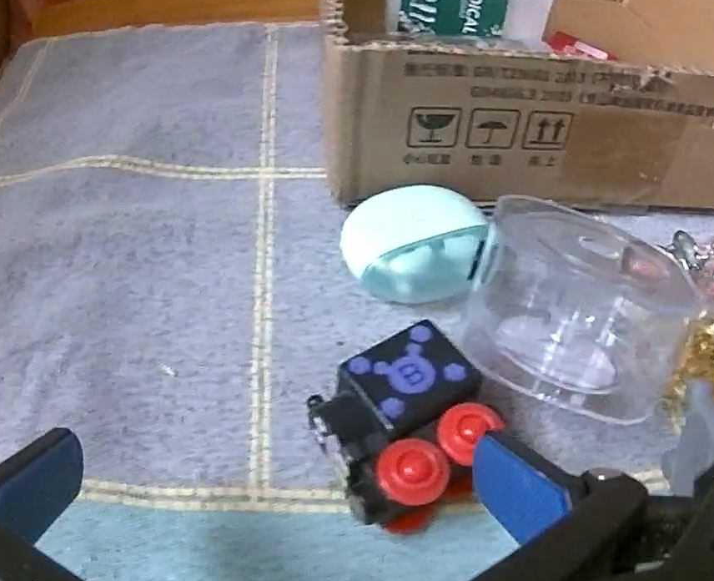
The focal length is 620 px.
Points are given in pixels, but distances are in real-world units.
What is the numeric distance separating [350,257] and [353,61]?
0.07 meters

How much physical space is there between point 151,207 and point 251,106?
0.282 feet

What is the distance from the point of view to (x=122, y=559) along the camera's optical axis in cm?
16.2

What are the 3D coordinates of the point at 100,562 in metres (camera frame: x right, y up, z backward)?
(-0.074, -0.081, -0.161)

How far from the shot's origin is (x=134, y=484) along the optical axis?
7.02 inches

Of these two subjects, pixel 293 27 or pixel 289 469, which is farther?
pixel 293 27

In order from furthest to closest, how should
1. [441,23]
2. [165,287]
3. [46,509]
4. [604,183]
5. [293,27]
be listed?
1. [293,27]
2. [441,23]
3. [604,183]
4. [165,287]
5. [46,509]

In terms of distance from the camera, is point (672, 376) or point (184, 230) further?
point (184, 230)

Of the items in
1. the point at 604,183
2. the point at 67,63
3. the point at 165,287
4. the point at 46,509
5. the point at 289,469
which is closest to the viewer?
the point at 46,509

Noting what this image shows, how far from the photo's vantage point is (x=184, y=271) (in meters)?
0.23

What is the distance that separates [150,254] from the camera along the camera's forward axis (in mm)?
238

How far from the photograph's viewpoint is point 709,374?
190 mm

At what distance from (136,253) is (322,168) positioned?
3.71 inches

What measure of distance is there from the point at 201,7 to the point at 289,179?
19.8 centimetres

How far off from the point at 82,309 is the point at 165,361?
0.04m

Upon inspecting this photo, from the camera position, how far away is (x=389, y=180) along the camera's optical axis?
0.25 metres

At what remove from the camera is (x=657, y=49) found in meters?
0.38

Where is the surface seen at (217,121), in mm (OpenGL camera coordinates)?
(-68, 84, -296)

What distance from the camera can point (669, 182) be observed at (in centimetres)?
26.5

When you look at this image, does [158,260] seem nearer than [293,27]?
Yes

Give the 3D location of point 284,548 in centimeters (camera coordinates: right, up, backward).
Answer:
(-2.0, -7.6, -17.3)

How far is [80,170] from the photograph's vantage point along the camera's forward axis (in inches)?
10.38

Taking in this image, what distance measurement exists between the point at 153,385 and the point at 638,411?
0.17 m
